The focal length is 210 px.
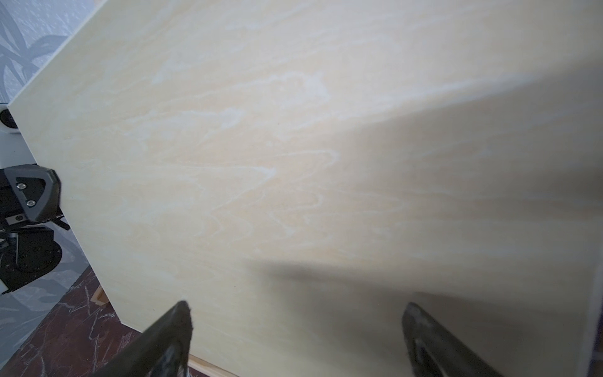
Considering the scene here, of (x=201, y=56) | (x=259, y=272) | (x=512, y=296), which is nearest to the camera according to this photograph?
(x=512, y=296)

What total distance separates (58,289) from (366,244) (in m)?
0.970

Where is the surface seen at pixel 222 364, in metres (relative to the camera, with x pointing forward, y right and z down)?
(0.216, -0.074, 0.166)

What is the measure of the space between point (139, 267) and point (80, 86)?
16.2cm

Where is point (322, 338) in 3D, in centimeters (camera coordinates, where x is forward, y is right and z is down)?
(13.9, 1.8, 9.1)

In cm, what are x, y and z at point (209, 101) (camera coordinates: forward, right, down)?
(11.8, -4.7, -4.6)

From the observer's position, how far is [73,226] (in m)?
0.265

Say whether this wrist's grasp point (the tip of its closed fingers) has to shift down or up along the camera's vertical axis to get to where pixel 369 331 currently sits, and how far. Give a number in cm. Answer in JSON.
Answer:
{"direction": "down", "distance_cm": 2.5}

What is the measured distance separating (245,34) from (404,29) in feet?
0.221

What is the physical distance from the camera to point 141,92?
13.6 centimetres

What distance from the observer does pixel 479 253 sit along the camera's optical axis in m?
0.084

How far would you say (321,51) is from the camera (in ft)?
0.283

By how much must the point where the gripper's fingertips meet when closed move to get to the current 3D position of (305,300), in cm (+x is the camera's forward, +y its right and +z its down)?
(3.7, 0.6, 1.4)

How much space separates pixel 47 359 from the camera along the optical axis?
46.2 cm

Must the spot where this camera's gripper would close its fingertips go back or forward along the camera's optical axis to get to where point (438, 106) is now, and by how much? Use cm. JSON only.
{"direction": "back", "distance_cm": 2.0}

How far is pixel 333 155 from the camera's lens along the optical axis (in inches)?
3.83

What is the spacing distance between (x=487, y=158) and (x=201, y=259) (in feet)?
0.584

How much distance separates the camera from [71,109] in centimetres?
17.4

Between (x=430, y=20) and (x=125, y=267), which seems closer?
(x=430, y=20)

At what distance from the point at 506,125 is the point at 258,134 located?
98 mm

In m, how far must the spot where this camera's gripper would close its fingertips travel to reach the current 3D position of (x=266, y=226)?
0.047

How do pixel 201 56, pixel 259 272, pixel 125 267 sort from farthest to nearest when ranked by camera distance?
pixel 125 267 > pixel 259 272 > pixel 201 56

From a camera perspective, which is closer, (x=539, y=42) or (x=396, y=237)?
(x=539, y=42)

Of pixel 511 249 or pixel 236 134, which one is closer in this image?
pixel 511 249

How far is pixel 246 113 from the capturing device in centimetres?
11.1

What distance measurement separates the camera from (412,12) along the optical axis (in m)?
0.070
